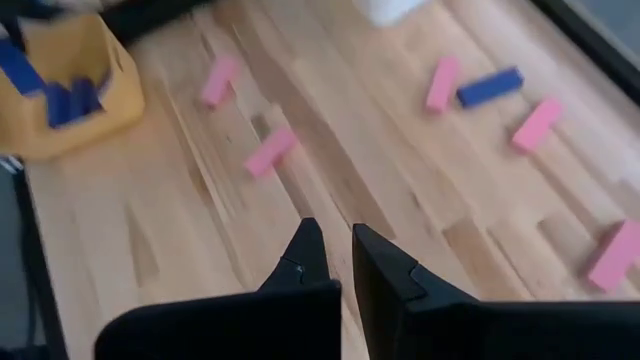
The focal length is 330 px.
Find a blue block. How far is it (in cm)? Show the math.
Location: (503, 83)
Endpoints: (460, 100), (520, 75)
Size in pixels = √((520 − 460)² + (100 − 75)²) = 65 px
Physical size ≈ 7.9 cm
Distance = focal length × physical size ÷ size in pixels = 330 × 7.9 ÷ 65 = 40.1 cm
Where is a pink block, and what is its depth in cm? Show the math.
Location: (281, 140)
Endpoints: (250, 172), (291, 130)
Size in pixels = √((291 − 250)² + (172 − 130)²) = 59 px
Physical size ≈ 7.7 cm
Distance = focal length × physical size ÷ size in pixels = 330 × 7.7 ÷ 59 = 43.1 cm
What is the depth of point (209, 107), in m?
0.452
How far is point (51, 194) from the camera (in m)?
0.444
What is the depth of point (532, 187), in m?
0.367
